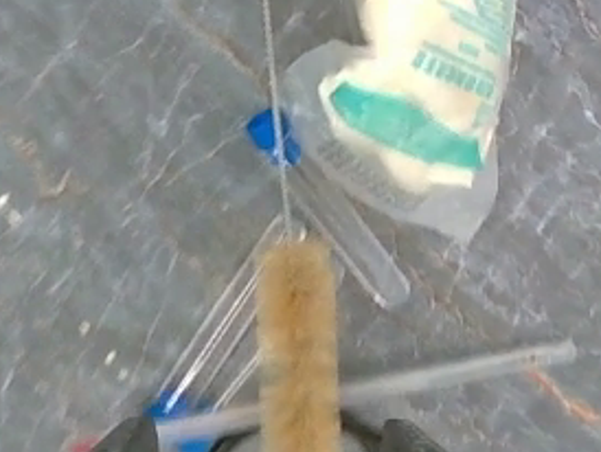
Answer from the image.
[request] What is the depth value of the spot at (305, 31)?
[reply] 0.283 m
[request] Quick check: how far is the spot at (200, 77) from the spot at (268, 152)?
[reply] 0.031 m
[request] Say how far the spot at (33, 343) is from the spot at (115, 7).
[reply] 0.106 m
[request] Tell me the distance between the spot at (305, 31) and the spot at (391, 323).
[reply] 0.107 m
